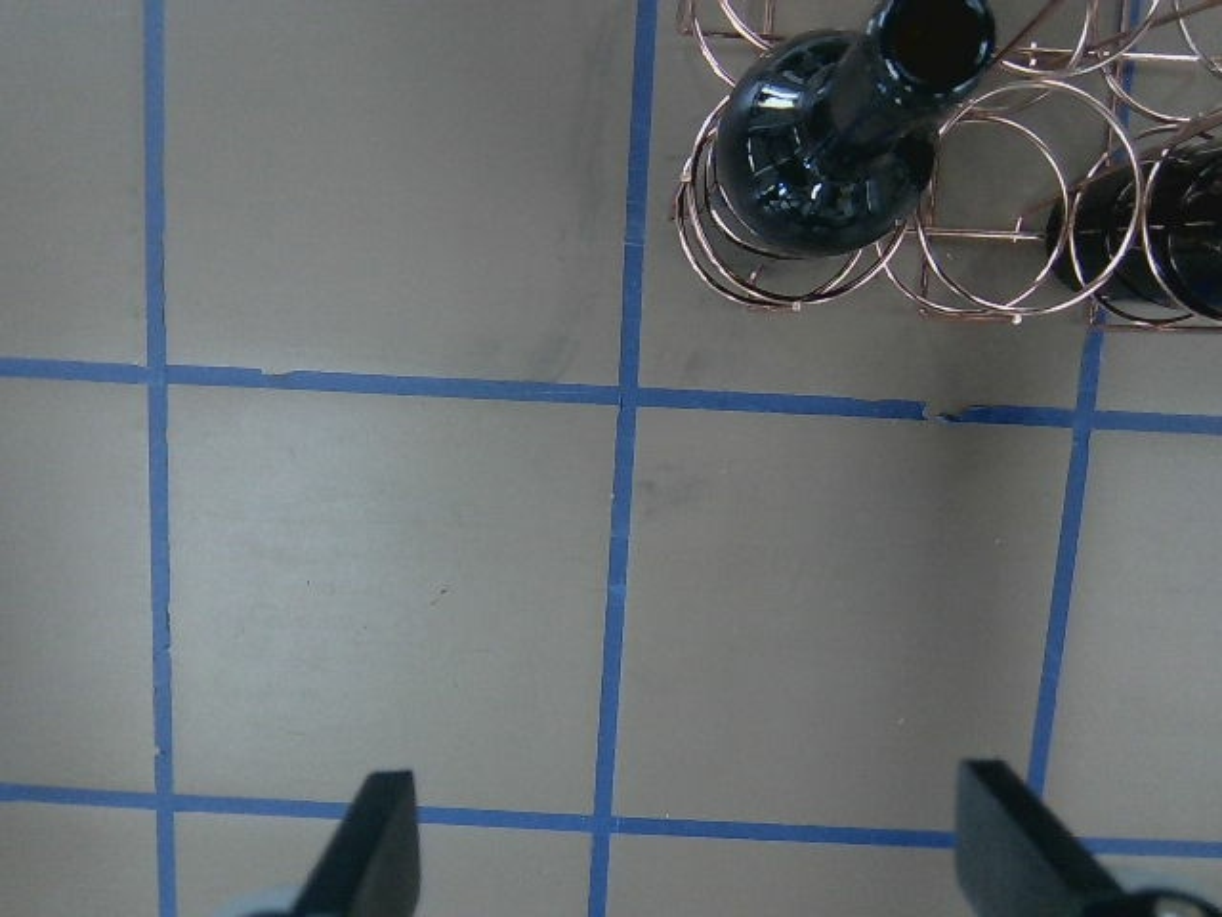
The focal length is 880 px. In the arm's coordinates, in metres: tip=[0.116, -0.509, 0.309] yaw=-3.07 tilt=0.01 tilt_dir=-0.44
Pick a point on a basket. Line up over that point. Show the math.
Basket: pixel (993, 213)
Spot straight below the gripper: (647, 519)
Offset right in the image ≈ 0.176 m
Offset up in the image ≈ 0.154 m
Image right, in the arm's axes = (cos(yaw), sin(yaw)) = (cos(-3.07), sin(-3.07)) = (-0.997, -0.072)
Image up, in the arm's axes = (-sin(yaw), cos(yaw)) = (0.072, -0.997)
Move = offset right × image right + offset up × image up = 0.176 × (-0.997, -0.072) + 0.154 × (0.072, -0.997) = (-0.164, -0.166) m
Goal = tip + move = (0.116, -0.509) + (-0.164, -0.166) = (-0.048, -0.675) m
Distance to move = √((-0.164)² + (-0.166)²) = 0.233 m
Lined up before moving (within 0.02 m)? 0.233 ≥ 0.02, so no
